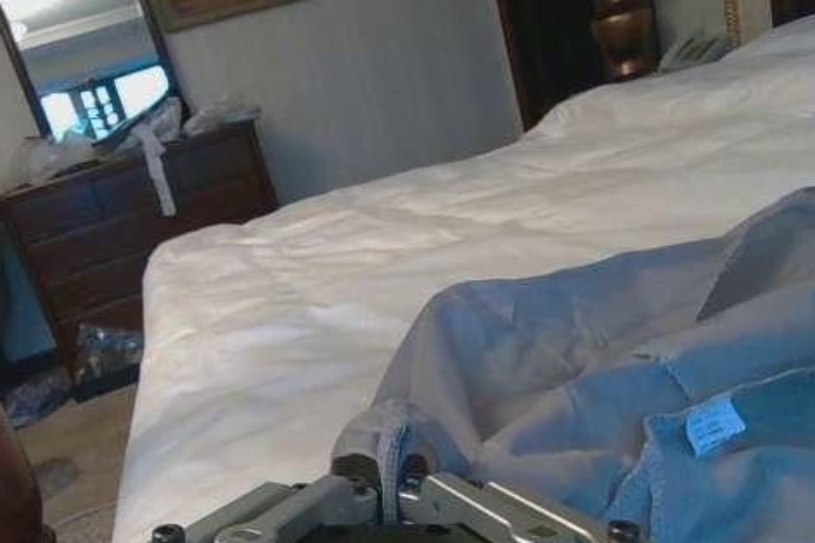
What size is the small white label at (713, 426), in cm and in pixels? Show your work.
Real size: about 1.8 cm
Edge pixels: (702, 404), (722, 444)
Apparent size = sqrt((722 - 702)^2 + (444 - 404)^2) = 45 px
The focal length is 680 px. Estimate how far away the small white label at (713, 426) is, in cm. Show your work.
Depth = focal length * real size / apparent size = 680 * 1.8 / 45 = 27.2 cm
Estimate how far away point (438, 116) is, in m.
3.83
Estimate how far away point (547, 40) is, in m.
3.67
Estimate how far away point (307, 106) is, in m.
3.63
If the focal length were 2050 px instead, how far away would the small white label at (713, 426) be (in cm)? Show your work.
Depth = focal length * real size / apparent size = 2050 * 1.8 / 45 = 82.0 cm
